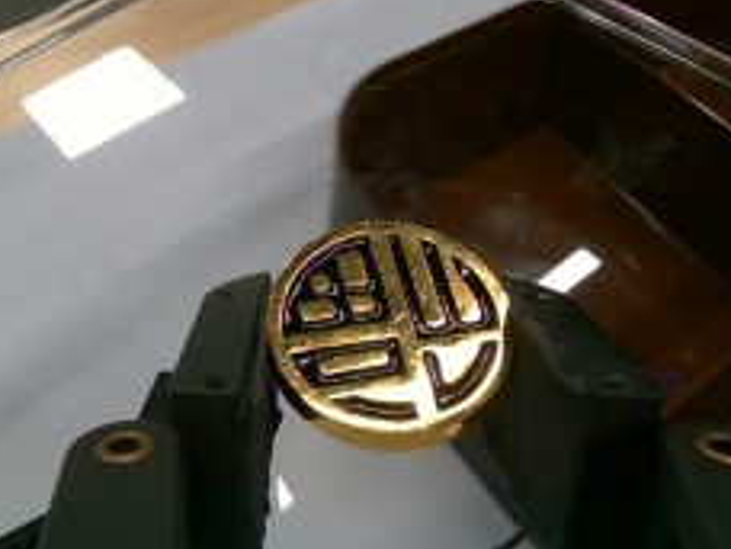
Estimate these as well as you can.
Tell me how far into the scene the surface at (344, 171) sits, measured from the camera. 20.7 cm
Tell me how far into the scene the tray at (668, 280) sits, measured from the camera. 26.4 cm
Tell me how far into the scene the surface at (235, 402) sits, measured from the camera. 7.3 cm
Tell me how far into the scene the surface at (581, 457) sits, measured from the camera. 7.5 cm
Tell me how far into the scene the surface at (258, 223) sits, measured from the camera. 26.2 cm
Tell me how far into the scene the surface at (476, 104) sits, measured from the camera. 26.5 cm
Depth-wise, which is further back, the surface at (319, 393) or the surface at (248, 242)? the surface at (248, 242)
